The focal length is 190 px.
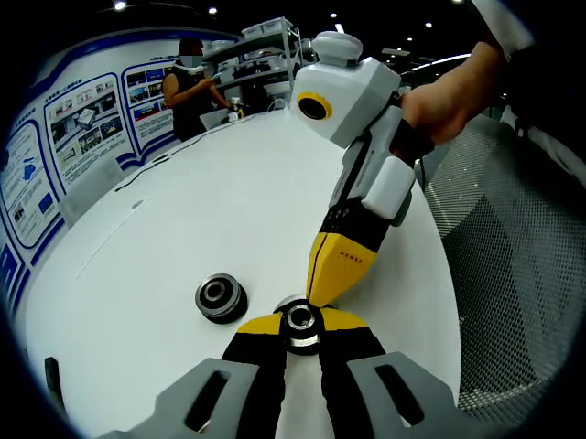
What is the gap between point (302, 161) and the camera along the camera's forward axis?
1.245 ft

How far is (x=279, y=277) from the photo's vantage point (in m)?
0.171

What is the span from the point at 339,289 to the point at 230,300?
84 millimetres

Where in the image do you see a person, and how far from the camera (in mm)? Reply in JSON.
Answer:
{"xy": [189, 87], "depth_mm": 1090}

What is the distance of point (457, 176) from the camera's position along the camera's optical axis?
0.775 ft

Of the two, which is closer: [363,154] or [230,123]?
[363,154]

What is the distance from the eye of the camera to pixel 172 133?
189.7 centimetres

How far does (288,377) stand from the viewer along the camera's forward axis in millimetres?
101

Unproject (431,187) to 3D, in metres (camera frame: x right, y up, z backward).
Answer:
(0.245, 0.068, -0.289)

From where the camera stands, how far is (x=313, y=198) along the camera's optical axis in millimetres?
265

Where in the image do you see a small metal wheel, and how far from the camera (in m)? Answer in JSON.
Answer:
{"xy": [301, 322], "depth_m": 0.128}

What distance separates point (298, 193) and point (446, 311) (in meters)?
0.239

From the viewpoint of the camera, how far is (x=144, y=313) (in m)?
0.143

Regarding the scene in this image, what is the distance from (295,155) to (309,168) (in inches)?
3.40

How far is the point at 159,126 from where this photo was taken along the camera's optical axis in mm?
1677

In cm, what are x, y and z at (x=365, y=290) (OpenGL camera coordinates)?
(5.7, -5.5, -14.9)

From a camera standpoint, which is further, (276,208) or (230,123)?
(230,123)

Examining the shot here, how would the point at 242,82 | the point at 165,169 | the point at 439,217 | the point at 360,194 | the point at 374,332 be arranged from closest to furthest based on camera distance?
the point at 360,194 < the point at 374,332 < the point at 439,217 < the point at 165,169 < the point at 242,82

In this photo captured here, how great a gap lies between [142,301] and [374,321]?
236 millimetres
